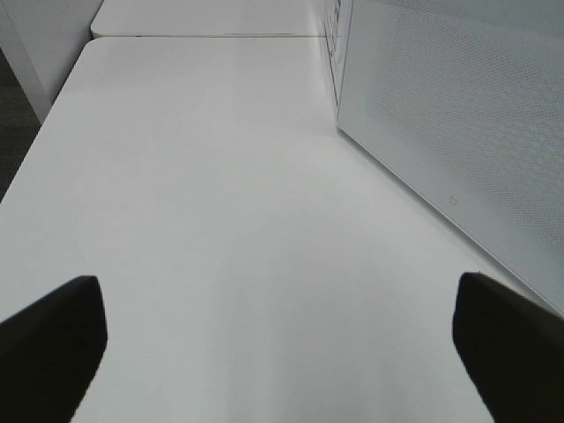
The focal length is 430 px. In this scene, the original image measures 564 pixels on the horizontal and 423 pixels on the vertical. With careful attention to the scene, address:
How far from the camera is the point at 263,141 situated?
518 millimetres

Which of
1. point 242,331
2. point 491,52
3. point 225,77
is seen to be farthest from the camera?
point 225,77

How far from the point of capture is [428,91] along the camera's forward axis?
0.38 m

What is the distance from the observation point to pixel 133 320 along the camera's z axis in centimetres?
36.2

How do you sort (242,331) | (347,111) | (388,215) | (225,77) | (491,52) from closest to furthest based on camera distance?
1. (491,52)
2. (242,331)
3. (388,215)
4. (347,111)
5. (225,77)

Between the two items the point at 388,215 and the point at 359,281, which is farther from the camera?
the point at 388,215

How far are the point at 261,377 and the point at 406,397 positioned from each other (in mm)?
108

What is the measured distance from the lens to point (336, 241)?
41.9 cm

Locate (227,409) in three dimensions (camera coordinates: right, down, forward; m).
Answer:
(-0.038, 0.156, 0.316)

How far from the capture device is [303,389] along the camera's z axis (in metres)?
0.33

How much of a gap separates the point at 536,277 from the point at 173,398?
30.6 centimetres

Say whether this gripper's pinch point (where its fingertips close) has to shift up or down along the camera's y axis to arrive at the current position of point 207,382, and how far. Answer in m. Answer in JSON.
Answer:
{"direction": "down", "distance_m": 0.111}

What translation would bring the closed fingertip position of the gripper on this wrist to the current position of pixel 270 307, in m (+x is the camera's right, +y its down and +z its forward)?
(-0.009, 0.066, 0.250)

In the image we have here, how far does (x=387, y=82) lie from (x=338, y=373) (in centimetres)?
26.7

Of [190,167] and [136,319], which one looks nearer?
[136,319]

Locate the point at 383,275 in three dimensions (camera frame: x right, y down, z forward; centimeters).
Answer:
(9.3, 7.5, 39.3)

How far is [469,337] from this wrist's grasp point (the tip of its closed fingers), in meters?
0.05

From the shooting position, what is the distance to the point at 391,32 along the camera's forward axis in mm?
393

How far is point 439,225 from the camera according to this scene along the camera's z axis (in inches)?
17.10

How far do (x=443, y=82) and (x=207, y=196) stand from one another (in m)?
0.25

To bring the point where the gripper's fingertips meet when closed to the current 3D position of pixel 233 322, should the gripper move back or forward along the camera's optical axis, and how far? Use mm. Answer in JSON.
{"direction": "forward", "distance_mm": 240}

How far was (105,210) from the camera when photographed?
1.459 ft

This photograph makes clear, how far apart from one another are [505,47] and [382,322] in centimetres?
22.8

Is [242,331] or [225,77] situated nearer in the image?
[242,331]

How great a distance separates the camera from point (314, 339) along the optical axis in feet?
1.15

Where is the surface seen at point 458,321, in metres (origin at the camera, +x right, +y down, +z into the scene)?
(0.049, 0.035, 0.120)

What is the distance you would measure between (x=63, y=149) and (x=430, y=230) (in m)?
0.42
